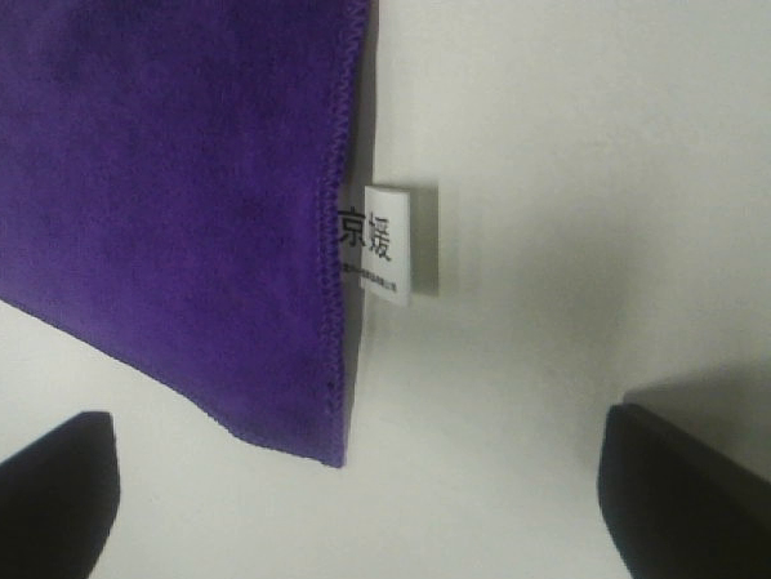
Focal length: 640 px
<question>what in-plane offset gets the end effector aligned with the tag at <377, 232> in the wrist cam view
In millimeters, please.</question>
<answer>4 mm right; 35 mm up</answer>
